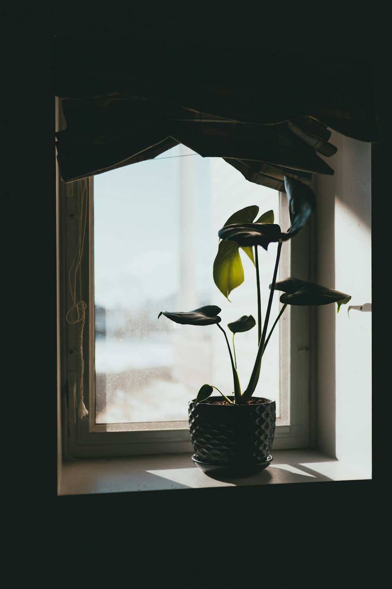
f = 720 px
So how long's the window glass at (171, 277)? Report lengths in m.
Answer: 0.543 m.
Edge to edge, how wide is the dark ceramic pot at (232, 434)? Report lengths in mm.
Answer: 149 mm.
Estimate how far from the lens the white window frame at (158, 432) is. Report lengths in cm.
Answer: 141.0 cm.
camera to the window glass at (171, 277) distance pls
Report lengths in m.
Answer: 1.423 m.
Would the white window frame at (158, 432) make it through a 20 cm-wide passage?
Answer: No.
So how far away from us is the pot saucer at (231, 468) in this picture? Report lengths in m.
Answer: 1.279 m.
